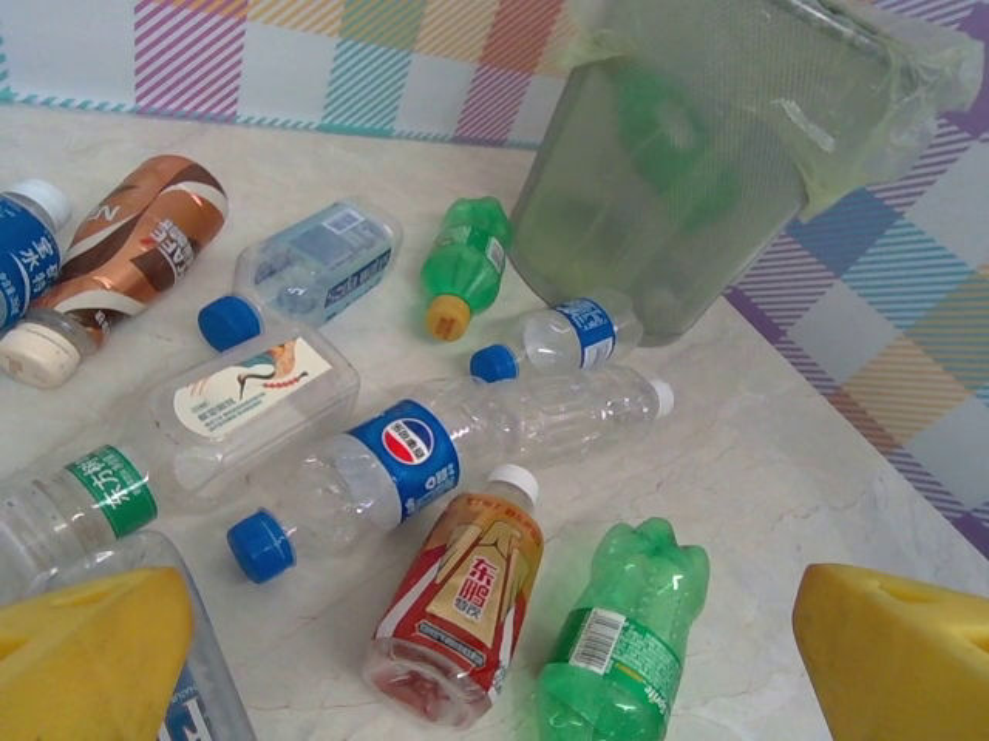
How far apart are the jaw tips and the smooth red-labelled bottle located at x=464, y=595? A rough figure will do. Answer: 0.18 m.
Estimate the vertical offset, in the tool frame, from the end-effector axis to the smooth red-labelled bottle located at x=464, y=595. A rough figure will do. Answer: 0.13 m down.
